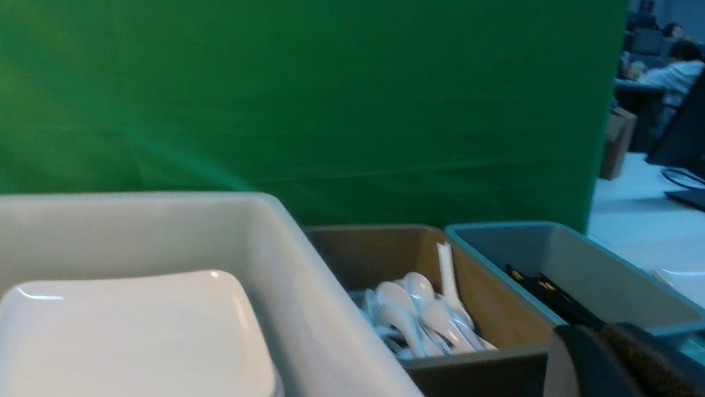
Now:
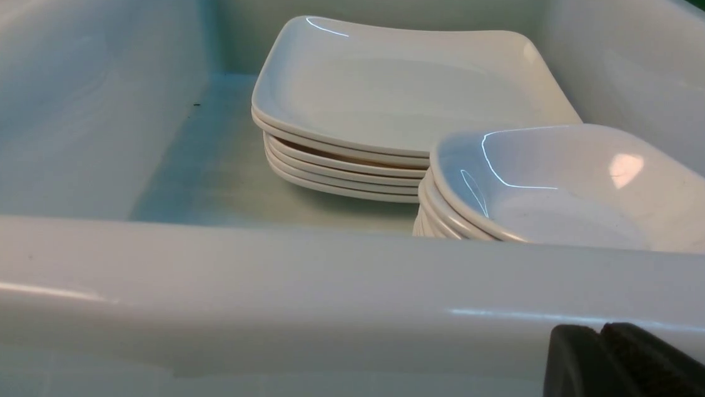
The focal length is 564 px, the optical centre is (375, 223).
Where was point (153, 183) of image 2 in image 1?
out of view
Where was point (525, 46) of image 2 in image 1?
[231, 286]
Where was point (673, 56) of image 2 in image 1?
[320, 323]
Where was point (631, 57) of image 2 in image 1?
[300, 312]
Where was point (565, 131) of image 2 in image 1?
out of view
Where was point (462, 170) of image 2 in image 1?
out of view
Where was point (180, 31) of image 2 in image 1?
out of view
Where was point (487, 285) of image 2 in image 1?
out of view
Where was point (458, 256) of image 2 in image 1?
out of view
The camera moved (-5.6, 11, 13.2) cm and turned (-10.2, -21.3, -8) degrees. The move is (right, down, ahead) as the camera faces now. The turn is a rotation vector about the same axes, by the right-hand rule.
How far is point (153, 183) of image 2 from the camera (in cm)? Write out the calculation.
Match in image 1: out of view, so can't triangulate
Depth ≈ 41.4 cm
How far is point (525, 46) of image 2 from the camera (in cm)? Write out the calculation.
Match in image 1: (231, 286)
Lens distortion: small
Corrected for the turn = (231, 286) rotated by (10.2, 21.3, 8) degrees = (444, 179)
Disparity in y = 179 − 46 = 133 px
Pixels from centre = 179 − 223 = -44 px
Depth = (focal length × move down − pixels from centre × move ahead) / disparity = (564 × 11 − (-44) × 13.2) / 133 = (6204 − (-580.8)) / 133 = 6784.8 / 133 = 51.0 cm
